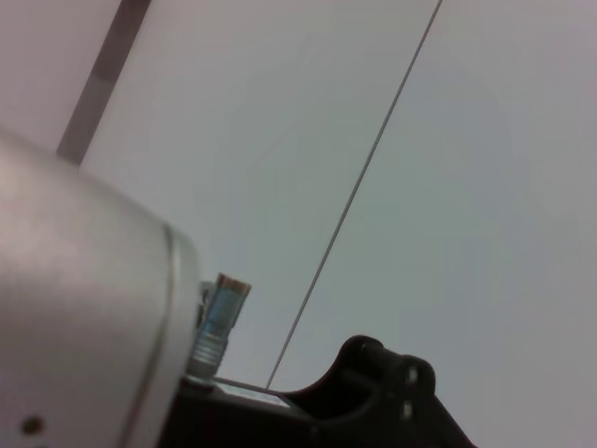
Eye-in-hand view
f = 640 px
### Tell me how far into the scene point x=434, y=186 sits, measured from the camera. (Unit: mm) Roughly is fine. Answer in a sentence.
That's 539 millimetres.

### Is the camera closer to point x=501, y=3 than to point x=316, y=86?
yes

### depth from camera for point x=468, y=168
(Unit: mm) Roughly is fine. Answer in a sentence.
Point x=468, y=168 sits about 524 millimetres away.

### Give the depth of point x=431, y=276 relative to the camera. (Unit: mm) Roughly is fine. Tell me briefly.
Looks like 523 millimetres.

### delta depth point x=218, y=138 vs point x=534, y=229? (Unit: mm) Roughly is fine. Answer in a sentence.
The gap is 242 millimetres.

